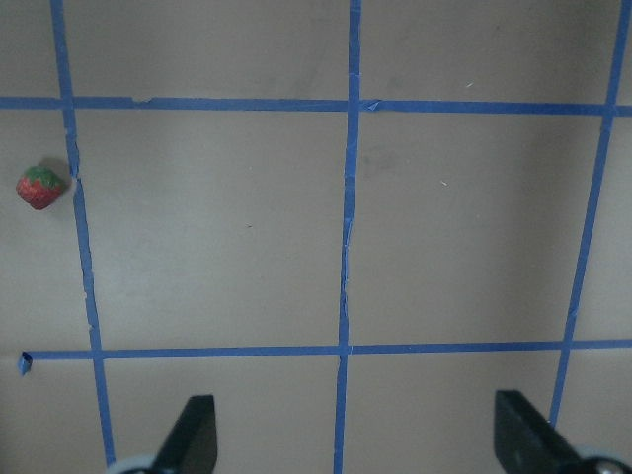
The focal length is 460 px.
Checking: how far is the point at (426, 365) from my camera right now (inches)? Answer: 19.0 inches
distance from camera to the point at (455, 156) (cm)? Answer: 42.2 centimetres
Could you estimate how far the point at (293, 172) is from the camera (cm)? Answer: 41.7 centimetres
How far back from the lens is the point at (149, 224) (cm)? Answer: 42.2 centimetres
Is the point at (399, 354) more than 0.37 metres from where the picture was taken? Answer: Yes
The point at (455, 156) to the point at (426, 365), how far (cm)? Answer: 21.9 centimetres
